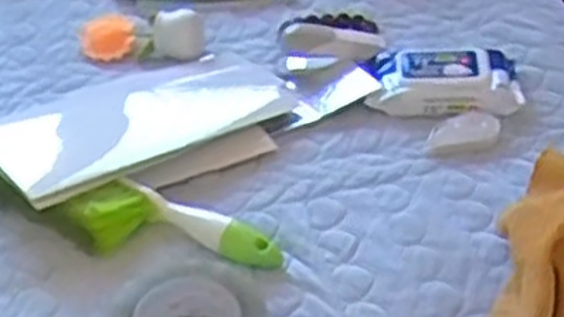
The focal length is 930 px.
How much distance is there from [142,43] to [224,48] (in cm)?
9.0

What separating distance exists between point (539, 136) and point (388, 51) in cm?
18.7

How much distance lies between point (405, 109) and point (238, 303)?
315 millimetres

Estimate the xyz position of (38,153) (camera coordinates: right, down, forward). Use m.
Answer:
(-0.229, -0.004, 0.898)

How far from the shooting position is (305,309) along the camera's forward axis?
2.484 ft

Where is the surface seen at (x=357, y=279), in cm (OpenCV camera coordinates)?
(6.4, 10.2, 78.2)

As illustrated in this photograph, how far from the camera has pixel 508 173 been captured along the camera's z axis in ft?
2.866

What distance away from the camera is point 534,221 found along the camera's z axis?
715 mm

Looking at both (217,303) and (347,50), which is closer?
(217,303)

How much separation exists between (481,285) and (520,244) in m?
0.084

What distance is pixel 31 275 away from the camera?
786 millimetres

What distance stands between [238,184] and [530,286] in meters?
0.312

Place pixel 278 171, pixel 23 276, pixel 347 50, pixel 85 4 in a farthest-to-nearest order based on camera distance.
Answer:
pixel 85 4 > pixel 347 50 > pixel 278 171 > pixel 23 276

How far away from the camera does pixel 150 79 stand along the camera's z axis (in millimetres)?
1008

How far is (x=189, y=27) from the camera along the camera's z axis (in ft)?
3.320

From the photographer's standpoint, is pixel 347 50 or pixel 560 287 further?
pixel 347 50

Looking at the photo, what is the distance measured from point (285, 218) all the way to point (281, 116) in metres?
0.143

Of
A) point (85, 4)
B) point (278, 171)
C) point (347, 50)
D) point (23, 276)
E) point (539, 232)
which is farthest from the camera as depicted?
point (85, 4)

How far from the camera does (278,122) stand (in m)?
0.935

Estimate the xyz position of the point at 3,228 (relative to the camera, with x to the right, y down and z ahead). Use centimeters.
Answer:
(-24.0, 6.1, 81.7)

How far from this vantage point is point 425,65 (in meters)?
0.955

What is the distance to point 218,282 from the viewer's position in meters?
0.732

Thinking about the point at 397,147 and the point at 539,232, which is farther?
the point at 397,147
